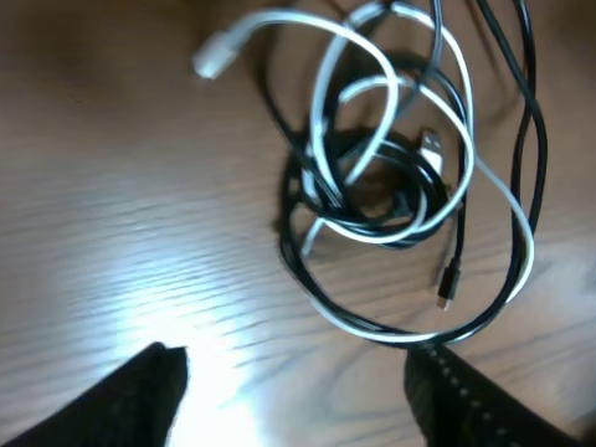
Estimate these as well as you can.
How far do I shift left or right to line up with the white plug at pixel (216, 55)? -> Left by 34 millimeters.
How far does the hand have to reach forward to get level with the white plug at pixel (216, 55)? -> 115 millimeters.
In the end effector frame, what up/down move lines me up with the white plug at pixel (216, 55)? -> Up by 61 millimeters.
